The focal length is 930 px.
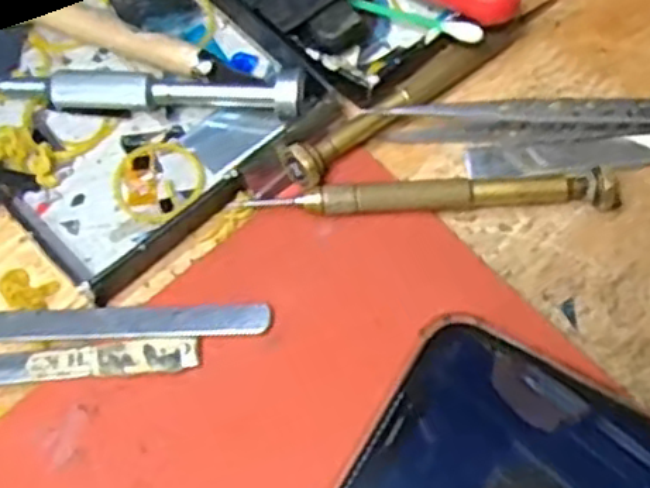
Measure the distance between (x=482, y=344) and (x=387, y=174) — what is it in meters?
0.064

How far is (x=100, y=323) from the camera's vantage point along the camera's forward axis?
26.6 centimetres

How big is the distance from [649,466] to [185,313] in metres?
0.130

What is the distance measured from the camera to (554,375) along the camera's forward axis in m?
0.245

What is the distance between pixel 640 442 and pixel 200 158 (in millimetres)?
154

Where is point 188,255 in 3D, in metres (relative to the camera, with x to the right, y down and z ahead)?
(-0.041, 0.004, 0.279)

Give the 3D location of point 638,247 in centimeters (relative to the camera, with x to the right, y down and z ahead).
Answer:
(9.2, 0.1, 27.3)

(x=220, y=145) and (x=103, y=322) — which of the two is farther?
(x=220, y=145)

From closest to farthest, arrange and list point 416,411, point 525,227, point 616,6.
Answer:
point 416,411 < point 525,227 < point 616,6

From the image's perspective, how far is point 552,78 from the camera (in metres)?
0.298

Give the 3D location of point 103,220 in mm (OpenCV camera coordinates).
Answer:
(-68, -7, 282)

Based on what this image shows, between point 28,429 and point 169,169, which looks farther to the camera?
point 169,169

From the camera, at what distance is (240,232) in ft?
0.906

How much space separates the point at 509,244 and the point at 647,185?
0.155 feet

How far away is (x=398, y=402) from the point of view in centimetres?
24.5

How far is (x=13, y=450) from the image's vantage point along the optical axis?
0.831 ft

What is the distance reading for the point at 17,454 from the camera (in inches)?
9.93

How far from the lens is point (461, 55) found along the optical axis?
0.292 m

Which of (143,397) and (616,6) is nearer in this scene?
(143,397)

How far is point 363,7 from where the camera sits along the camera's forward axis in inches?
11.84

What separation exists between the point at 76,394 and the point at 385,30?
151 millimetres

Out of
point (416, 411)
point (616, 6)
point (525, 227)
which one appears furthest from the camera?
point (616, 6)

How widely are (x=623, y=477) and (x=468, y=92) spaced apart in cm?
12.9
